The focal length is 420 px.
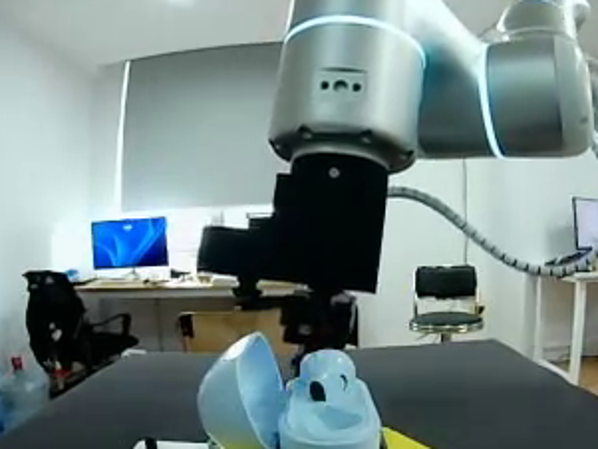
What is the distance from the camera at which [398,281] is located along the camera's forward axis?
2631 mm

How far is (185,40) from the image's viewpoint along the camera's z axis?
2805 millimetres

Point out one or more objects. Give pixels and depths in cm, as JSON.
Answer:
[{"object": "case", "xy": [330, 436], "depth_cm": 8.7}]

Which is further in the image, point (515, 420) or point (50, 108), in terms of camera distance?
point (50, 108)

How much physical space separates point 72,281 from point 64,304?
1.597 ft

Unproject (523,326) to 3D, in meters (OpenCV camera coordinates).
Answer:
(1.528, 0.669, 2.498)

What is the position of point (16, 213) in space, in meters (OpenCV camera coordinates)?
(-1.746, -0.121, 2.170)

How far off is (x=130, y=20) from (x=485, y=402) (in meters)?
2.89

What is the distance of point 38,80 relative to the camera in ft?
7.72

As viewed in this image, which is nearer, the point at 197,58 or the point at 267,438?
the point at 267,438

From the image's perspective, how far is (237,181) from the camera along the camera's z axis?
2.81 m

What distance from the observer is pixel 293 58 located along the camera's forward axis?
24.6 cm

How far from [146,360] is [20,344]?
2.08 meters

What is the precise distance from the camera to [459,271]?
1957 millimetres

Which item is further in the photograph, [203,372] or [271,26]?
[271,26]

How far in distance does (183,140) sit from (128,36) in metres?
0.90

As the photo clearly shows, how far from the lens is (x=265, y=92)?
112.45 inches

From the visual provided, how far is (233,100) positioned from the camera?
9.421 ft
